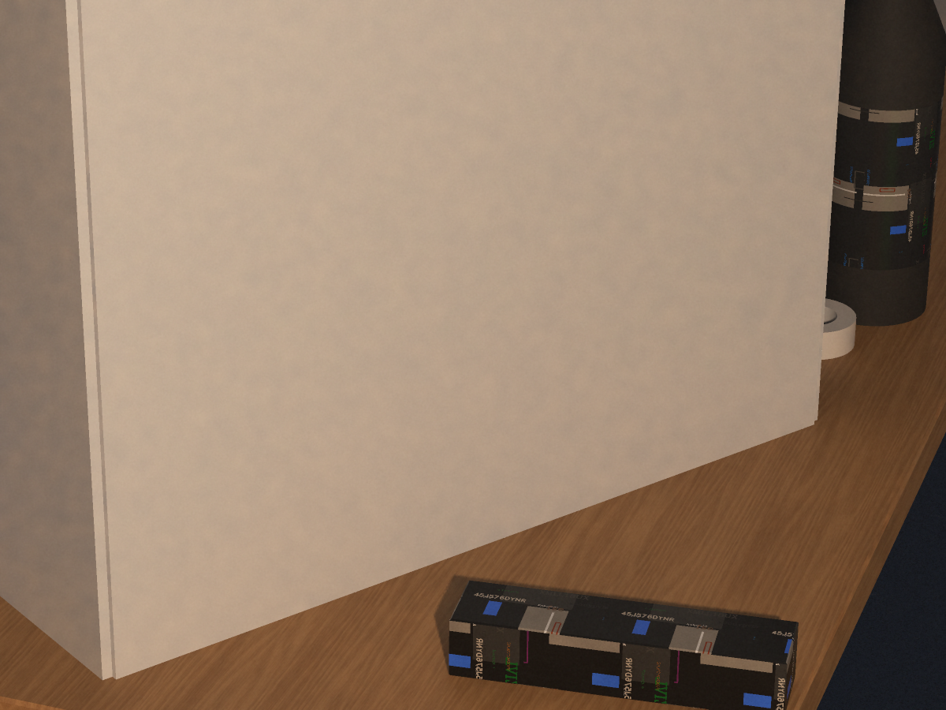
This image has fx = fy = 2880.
* **viewer distance to the box at column 622, row 648:** 1.46m
* **pixel column 569, row 1 depth estimate:** 1.52m
* **distance camera to pixel column 285, row 70:** 1.42m
* **pixel column 210, row 513 depth value:** 1.49m
* **depth of pixel column 237, row 35:** 1.39m
* **pixel column 230, row 701 depth value:** 1.47m
* **pixel column 598, row 28 depth:** 1.54m
